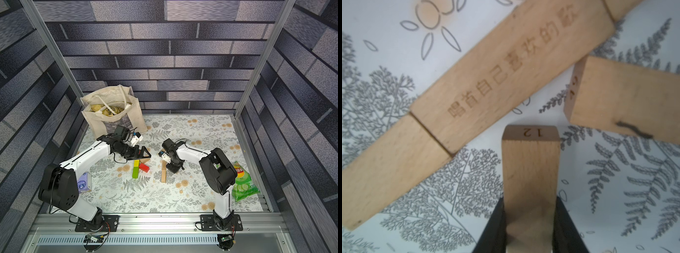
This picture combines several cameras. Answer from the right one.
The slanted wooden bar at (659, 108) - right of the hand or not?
Yes

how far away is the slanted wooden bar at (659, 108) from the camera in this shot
Approximately 0.063 m

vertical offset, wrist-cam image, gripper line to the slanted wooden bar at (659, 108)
Up by 0.061 m

